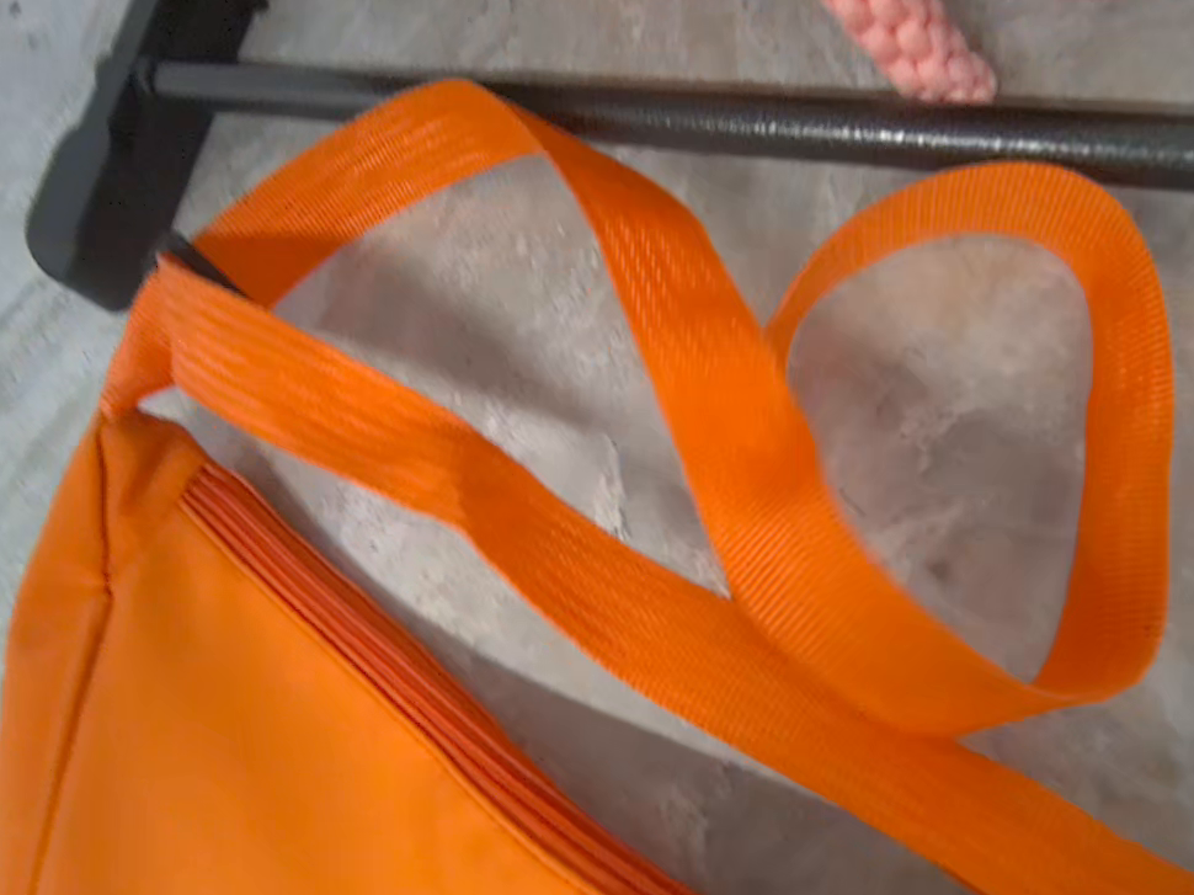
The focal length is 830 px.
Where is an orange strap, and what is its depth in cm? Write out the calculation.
Location: (809, 669)
Endpoints: (677, 712), (984, 166)
Size in pixels = sqrt((984 - 677)^2 + (712 - 166)^2) = 626 px
Actual size: about 12.7 cm
Depth = focal length * actual size / size in pixels = 830 * 12.7 / 626 = 16.8 cm
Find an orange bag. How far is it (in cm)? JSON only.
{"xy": [276, 834], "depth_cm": 19.5}
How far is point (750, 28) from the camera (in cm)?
22.2
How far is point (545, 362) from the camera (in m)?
0.222
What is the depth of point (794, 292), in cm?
19.6
